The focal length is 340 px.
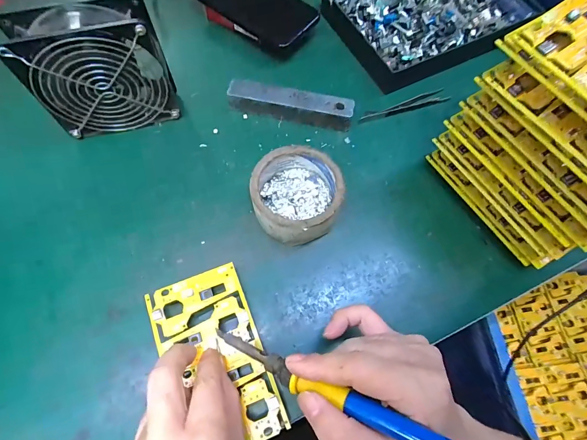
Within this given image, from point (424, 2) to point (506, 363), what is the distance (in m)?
0.532

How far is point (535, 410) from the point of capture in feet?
1.865

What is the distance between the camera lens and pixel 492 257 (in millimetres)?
338

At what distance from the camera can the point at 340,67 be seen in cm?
43.3

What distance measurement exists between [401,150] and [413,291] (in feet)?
0.505

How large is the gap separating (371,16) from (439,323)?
37.4 centimetres

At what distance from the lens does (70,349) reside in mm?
298

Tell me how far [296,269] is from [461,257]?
0.547ft

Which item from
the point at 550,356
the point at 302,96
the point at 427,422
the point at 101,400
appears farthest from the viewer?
the point at 550,356

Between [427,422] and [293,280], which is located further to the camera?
[293,280]

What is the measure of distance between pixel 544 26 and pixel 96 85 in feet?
1.183

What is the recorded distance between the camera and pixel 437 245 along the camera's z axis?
13.67 inches

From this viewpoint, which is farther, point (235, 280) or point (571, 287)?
point (571, 287)

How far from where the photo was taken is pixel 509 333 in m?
0.646

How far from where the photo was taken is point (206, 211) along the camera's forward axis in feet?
1.147

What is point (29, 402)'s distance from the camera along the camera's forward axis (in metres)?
0.283

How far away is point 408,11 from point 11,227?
19.92 inches

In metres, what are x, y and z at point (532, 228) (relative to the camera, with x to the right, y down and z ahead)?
(0.208, 0.008, 0.300)

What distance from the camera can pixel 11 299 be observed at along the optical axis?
315mm

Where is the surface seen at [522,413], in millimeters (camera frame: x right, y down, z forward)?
(333, 282, 500)

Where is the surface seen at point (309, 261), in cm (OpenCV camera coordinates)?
(1.5, 4.0, 33.2)

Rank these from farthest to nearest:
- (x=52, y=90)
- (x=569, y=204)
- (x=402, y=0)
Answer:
(x=402, y=0) > (x=52, y=90) > (x=569, y=204)

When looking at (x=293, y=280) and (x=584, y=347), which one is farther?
(x=584, y=347)
